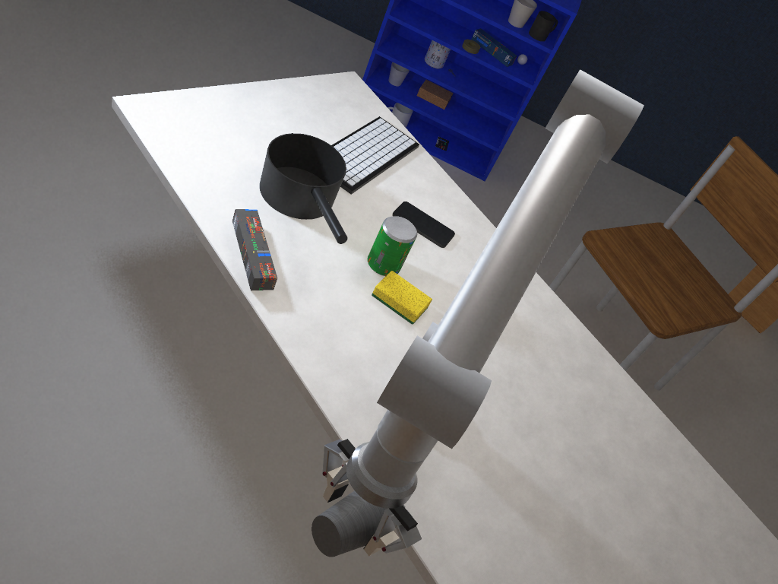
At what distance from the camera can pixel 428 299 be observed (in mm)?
1497

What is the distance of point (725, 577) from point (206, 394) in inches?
54.46

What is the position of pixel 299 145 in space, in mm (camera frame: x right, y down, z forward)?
(-196, -321, 1628)

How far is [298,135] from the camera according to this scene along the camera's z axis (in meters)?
1.61

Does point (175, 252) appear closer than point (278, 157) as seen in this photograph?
No

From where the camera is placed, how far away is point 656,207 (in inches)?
141.09

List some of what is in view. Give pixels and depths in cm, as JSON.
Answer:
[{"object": "box", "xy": [254, 250], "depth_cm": 142.0}, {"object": "keyboard", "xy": [371, 152], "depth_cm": 178.2}]

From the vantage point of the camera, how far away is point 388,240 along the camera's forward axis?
1471mm

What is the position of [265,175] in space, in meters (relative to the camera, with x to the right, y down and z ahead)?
(-0.257, -0.243, 1.546)

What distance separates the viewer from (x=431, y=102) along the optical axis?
319.4 cm

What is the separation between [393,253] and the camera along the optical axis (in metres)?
1.49

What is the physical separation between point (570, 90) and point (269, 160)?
81.2 centimetres

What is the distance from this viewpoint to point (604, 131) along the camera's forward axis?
84.0cm

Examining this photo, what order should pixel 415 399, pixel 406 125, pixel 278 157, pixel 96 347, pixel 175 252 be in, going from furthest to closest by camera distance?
1. pixel 406 125
2. pixel 175 252
3. pixel 96 347
4. pixel 278 157
5. pixel 415 399

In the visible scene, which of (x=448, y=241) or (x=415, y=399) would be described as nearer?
(x=415, y=399)

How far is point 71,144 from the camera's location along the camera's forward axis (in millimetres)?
2578

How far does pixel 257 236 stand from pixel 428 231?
412 mm

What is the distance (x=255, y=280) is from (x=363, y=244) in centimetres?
29.3
